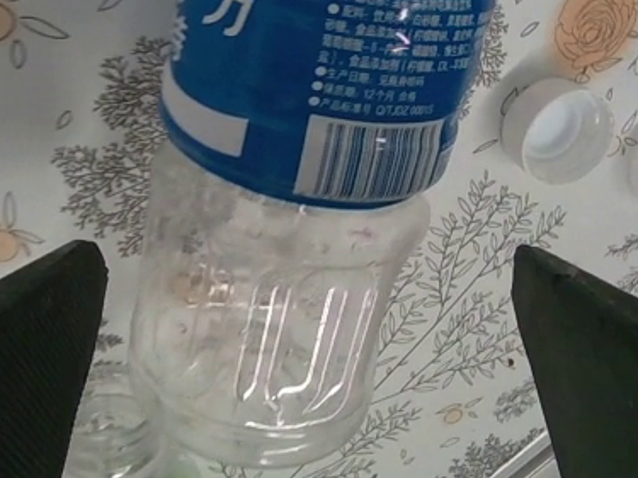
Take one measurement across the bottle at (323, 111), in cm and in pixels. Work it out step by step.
Physical span ≈ 6.0 cm
Endpoints: (164, 82), (454, 136)
Span in the image = sqrt((454 - 164)^2 + (136 - 82)^2) = 295 px
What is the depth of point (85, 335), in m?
0.139
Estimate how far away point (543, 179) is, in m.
0.213
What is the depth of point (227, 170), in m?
0.128
